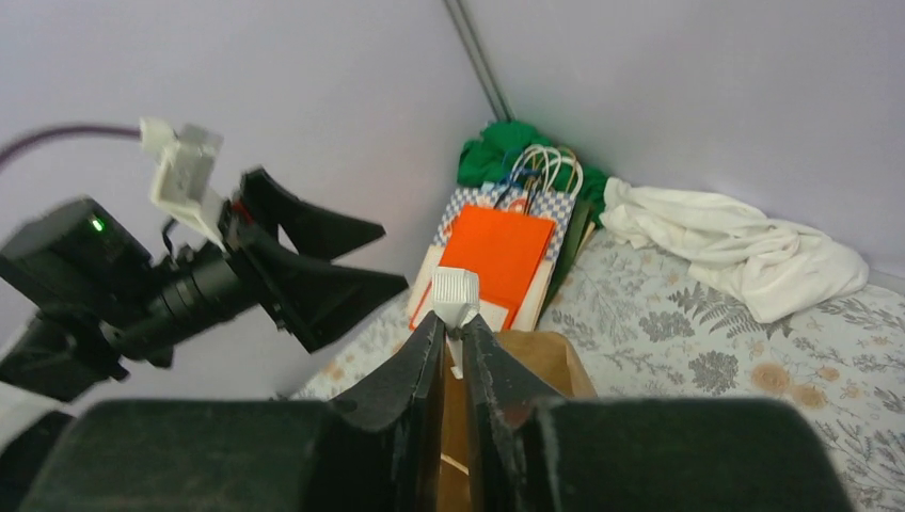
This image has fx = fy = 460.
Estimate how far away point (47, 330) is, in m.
0.320
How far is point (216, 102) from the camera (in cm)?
67.8
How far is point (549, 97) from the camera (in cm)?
83.4
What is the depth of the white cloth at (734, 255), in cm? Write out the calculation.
Actual size ≈ 34.4 cm
Opposite edges: (607, 208), (838, 295)
Size in the image = √((838 − 607)² + (295 − 208)²) = 247 px
Depth = focal length × actual size ÷ size in the image = 460 × 34.4 ÷ 247 = 64.1 cm
